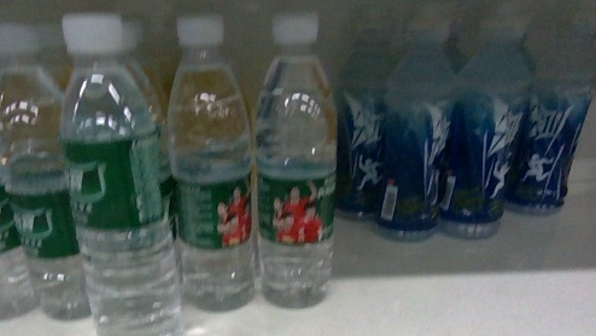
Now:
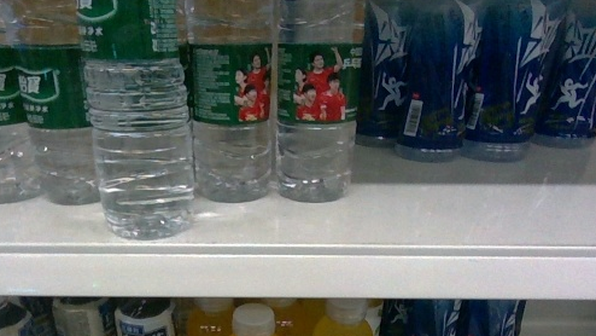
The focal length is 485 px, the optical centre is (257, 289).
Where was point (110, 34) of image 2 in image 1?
[99, 210]
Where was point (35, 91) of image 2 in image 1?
[30, 227]
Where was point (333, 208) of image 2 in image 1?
[315, 316]
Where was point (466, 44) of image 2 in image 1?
[435, 138]
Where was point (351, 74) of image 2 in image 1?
[326, 201]
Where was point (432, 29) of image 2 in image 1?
[403, 127]
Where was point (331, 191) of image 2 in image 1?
[312, 296]
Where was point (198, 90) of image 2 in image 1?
[183, 218]
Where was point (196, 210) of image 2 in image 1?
[186, 326]
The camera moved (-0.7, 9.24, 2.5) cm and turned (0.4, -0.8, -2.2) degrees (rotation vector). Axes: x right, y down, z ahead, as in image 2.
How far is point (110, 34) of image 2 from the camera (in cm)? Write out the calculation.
In image 1: (99, 210)
Lens distortion: small
Corrected for the turn = (99, 210) rotated by (-0.4, 0.8, 2.2) degrees = (110, 208)
Parallax in y = 208 − 34 = 174 px
Pixels from centre = 208 − 289 = -81 px
Depth = (focal length × move down − pixels from centre × move ahead) ÷ parallax = (485 × 9.24 − (-81) × 2.5) ÷ 174 = (4481.4 − (-202.5)) ÷ 174 = 4683.9 ÷ 174 = 26.9 cm
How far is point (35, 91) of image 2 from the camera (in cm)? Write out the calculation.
In image 1: (30, 227)
Lens distortion: small
Corrected for the turn = (30, 227) rotated by (-0.4, 0.8, 2.2) degrees = (41, 222)
Parallax in y = 222 − 91 = 131 px
Pixels from centre = 222 − 289 = -67 px
Depth = (focal length × move down − pixels from centre × move ahead) ÷ parallax = (485 × 9.24 − (-67) × 2.5) ÷ 131 = (4481.4 − (-167.5)) ÷ 131 = 4648.9 ÷ 131 = 35.5 cm
